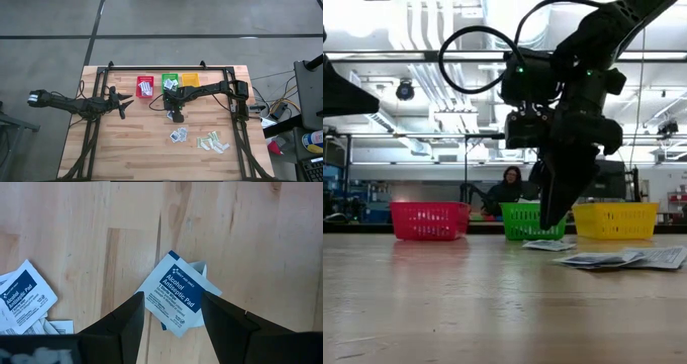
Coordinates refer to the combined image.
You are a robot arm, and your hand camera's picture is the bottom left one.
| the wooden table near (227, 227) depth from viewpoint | 0.126 m |
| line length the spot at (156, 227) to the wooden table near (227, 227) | 0.055 m |
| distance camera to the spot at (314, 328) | 0.120 m |
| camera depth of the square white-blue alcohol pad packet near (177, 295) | 0.129 m |
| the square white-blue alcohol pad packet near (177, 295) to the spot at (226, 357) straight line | 0.059 m |
